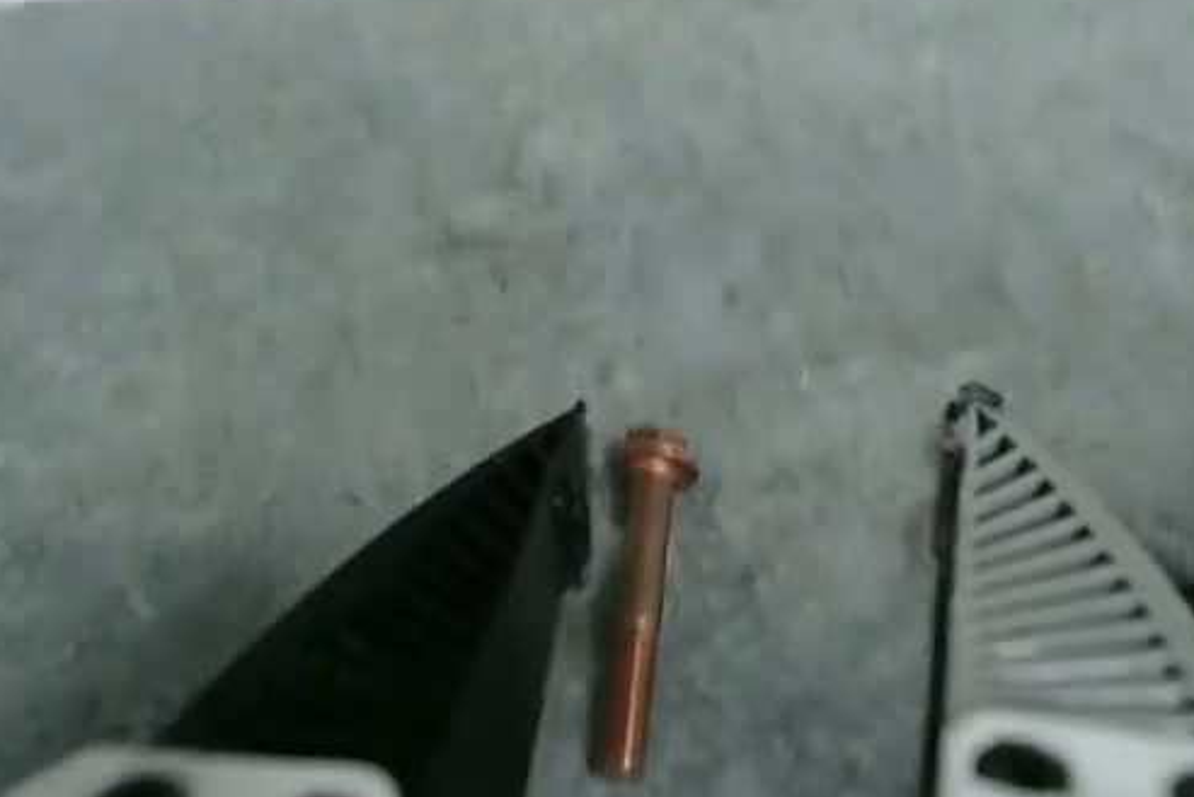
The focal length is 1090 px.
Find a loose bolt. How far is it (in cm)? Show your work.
Location: (638, 601)
Edges: (633, 780), (663, 430)
Apparent span = sqrt((663 - 633)**2 + (780 - 430)**2) = 351 px
Real span ~ 7.1 cm
Distance = focal length * real span / apparent span = 1090 * 7.1 / 351 = 22.0 cm
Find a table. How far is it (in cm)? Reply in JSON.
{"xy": [839, 178], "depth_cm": 31.5}
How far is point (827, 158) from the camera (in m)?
0.32
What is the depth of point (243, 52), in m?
0.41
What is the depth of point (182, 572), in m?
0.25
